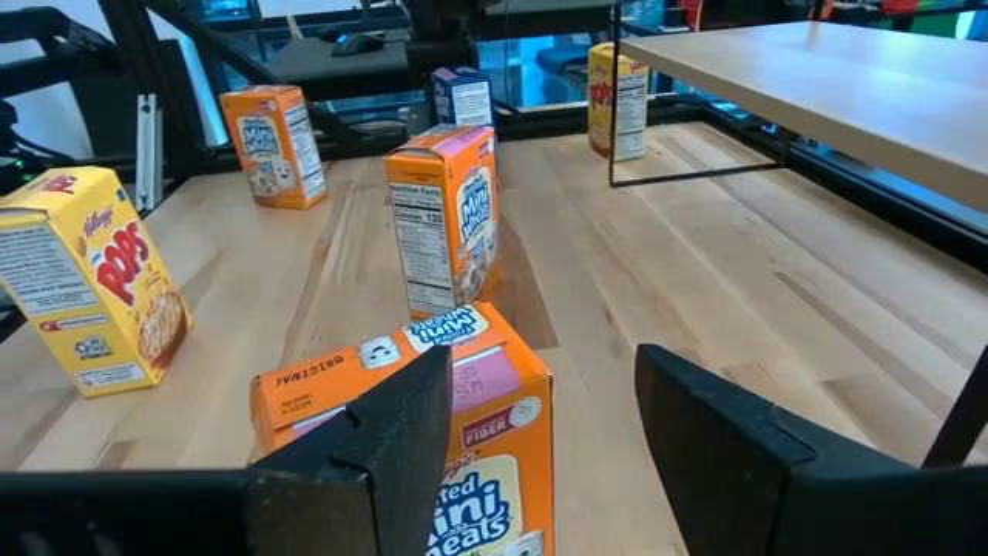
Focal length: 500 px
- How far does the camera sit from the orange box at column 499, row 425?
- Approximately 13.0 cm.
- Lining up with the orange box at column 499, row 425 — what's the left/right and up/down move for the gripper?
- Move 1.2 cm to the left and 2.6 cm down to align with the orange box at column 499, row 425.
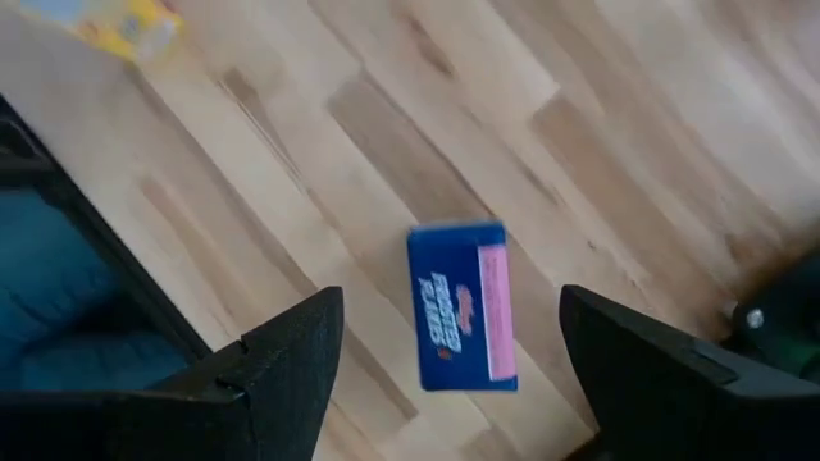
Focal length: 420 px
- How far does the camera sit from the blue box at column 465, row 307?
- Approximately 17.0 cm.
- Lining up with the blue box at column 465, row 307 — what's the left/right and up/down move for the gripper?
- Move 0.8 cm to the right and 3.3 cm down to align with the blue box at column 465, row 307.
